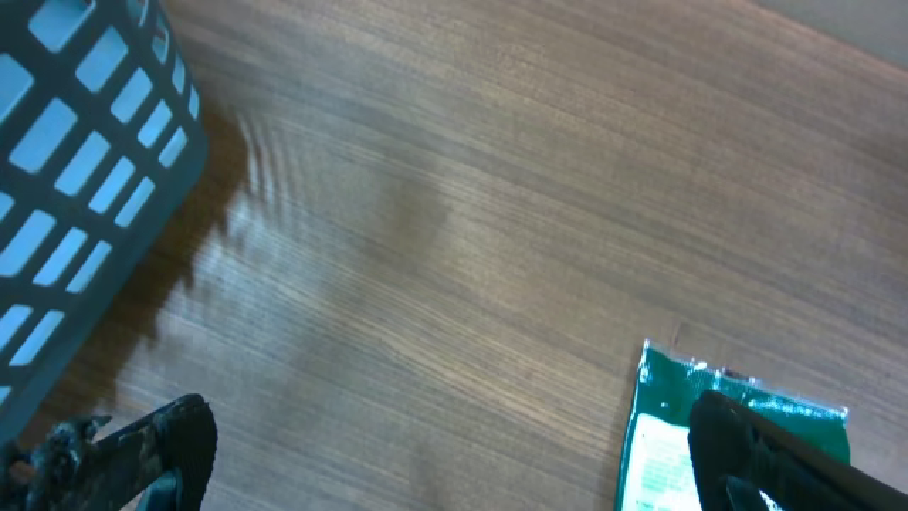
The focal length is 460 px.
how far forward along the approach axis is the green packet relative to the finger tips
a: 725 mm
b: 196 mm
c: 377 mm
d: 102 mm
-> d
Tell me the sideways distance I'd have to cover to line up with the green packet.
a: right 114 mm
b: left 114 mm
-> a
